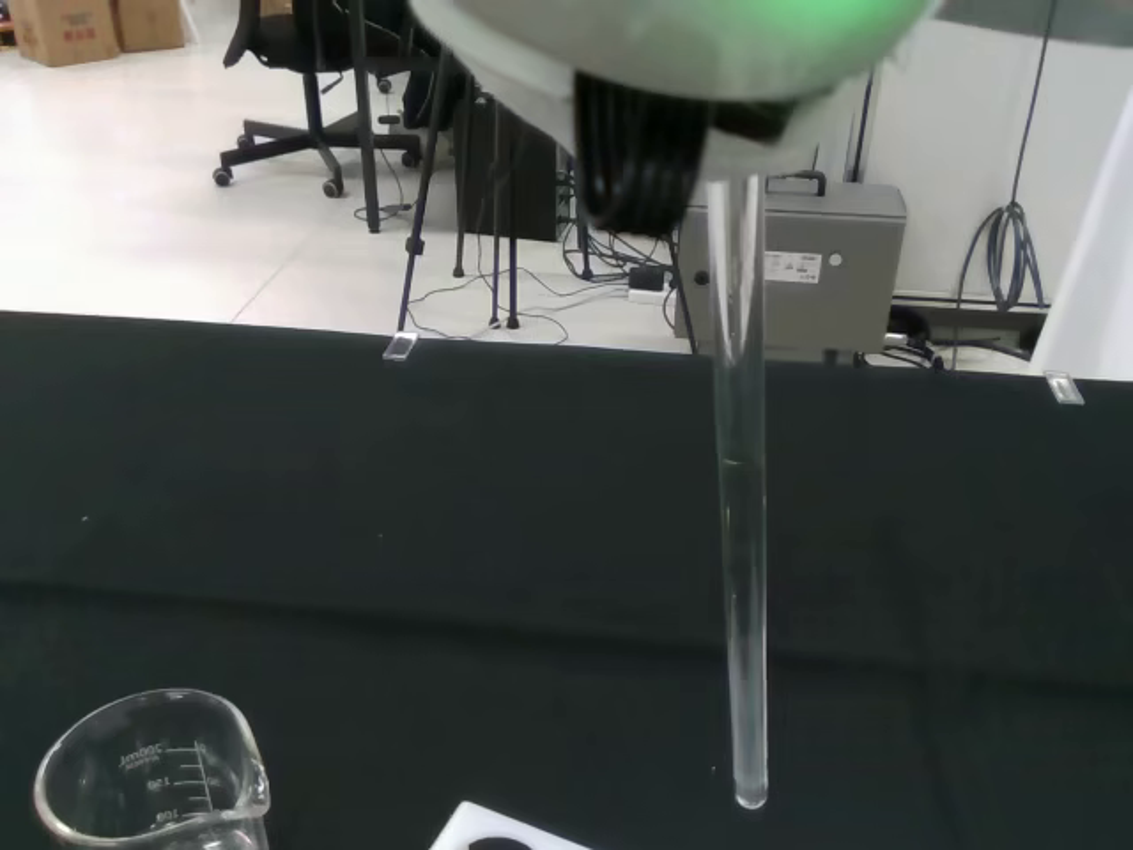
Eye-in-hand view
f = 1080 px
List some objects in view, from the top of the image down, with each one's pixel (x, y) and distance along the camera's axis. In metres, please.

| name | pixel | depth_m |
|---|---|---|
| black office chair | [312, 39] | 3.208 |
| coiled black cable | [1011, 218] | 2.404 |
| gray metal box | [831, 261] | 2.237 |
| clear glass beaker | [181, 769] | 0.398 |

